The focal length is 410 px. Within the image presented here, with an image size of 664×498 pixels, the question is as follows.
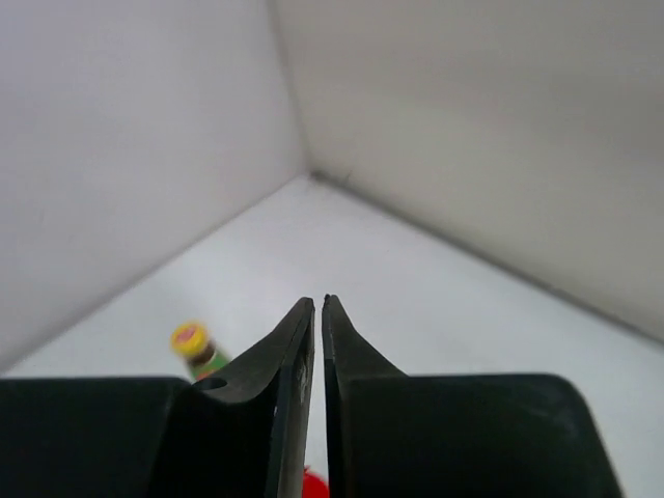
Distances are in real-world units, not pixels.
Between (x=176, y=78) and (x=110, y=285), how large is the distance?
358 millimetres

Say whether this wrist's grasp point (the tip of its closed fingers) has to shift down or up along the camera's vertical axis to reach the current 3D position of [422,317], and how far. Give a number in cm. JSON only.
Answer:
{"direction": "down", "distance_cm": 7.4}

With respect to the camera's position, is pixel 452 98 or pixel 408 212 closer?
pixel 452 98

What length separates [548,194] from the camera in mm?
527

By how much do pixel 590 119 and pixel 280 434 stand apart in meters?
0.500

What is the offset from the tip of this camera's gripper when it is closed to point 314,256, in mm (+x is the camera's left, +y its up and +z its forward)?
(27, 11, 547)

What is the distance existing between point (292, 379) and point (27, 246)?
65.7cm

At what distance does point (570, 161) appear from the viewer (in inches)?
18.95

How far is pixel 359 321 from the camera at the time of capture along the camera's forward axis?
0.590m

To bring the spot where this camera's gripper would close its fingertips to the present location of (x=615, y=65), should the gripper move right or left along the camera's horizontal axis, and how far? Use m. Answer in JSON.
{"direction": "right", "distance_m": 0.279}

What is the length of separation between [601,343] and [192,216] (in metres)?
0.662

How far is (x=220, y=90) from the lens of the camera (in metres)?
0.673

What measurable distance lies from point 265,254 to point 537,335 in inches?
17.33

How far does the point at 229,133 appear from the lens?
0.719 m

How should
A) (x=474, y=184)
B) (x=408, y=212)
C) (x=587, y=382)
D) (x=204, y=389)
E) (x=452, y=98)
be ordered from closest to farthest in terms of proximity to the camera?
(x=204, y=389) → (x=587, y=382) → (x=452, y=98) → (x=474, y=184) → (x=408, y=212)

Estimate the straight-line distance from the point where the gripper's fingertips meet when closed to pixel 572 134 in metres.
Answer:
0.444

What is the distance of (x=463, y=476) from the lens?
0.096 ft

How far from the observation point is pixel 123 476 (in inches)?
1.17

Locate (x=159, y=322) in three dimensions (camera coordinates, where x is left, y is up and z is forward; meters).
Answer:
(0.273, -0.110, 0.639)

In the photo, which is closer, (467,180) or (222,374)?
(222,374)

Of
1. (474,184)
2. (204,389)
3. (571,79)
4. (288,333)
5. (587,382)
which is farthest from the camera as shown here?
(474,184)

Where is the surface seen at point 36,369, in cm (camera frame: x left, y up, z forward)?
(44.4, -17.6, 60.6)

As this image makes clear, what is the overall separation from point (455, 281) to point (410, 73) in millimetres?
308

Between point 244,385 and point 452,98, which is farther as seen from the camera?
point 452,98

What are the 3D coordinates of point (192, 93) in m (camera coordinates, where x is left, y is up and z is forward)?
(0.224, 0.250, 0.644)

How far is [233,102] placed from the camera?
698mm

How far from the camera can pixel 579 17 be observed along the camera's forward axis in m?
0.390
